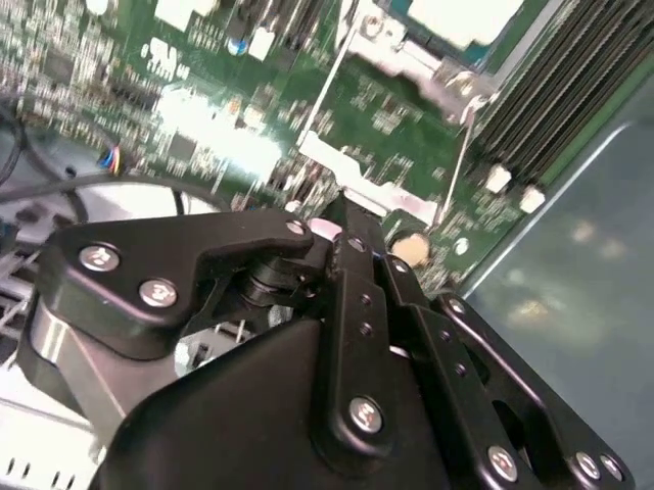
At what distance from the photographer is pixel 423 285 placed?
8.91 inches

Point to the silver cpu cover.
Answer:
[405,57]

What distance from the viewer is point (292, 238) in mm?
110

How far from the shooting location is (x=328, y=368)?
0.070 meters

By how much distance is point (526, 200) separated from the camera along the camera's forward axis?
0.182m

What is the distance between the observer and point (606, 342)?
235 millimetres

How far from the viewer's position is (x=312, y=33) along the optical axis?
0.536 feet

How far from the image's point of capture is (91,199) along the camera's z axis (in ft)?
0.705

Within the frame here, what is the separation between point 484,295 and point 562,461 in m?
0.137

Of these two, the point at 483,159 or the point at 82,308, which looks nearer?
the point at 82,308

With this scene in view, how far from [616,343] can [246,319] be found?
0.773 ft

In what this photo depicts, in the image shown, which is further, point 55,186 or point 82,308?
point 55,186

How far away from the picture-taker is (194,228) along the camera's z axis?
0.091 m

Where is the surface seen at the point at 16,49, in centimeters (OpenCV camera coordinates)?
(-12.8, -8.1, 16.7)

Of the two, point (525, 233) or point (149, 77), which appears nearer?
point (149, 77)

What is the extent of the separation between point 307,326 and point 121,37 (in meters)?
0.152

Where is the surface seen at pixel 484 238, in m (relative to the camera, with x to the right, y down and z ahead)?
(0.084, -0.002, 0.212)

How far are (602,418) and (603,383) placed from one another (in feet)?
0.108
